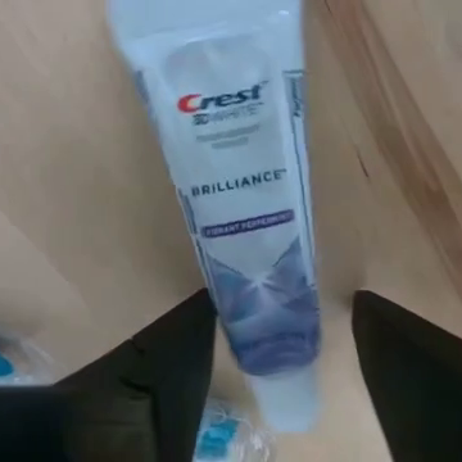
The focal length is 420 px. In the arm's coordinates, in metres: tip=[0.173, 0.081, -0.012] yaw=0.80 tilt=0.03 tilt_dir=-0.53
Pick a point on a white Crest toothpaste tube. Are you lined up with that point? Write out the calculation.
White Crest toothpaste tube: at (238, 193)
Spot straight below the gripper: (294, 305)
Error right in the image ≈ -0.014 m
Error up in the image ≈ 0.036 m
Image right, in the arm's axes = (cos(yaw), sin(yaw)) = (cos(0.80), sin(0.80)) = (0.697, 0.717)
Image up, in the arm's axes = (-sin(yaw), cos(yaw)) = (-0.717, 0.697)
Move = error right * image right + error up * image up = -0.014 * (0.697, 0.717) + 0.036 * (-0.717, 0.697) = (-0.036, 0.015) m
Target = tip + move = (0.173, 0.081) + (-0.036, 0.015) = (0.137, 0.096) m
Distance to move = sqrt((-0.036)^2 + 0.015^2) = 0.039 m
Lined up (within 0.02 m)? 0.039 >= 0.02, so no
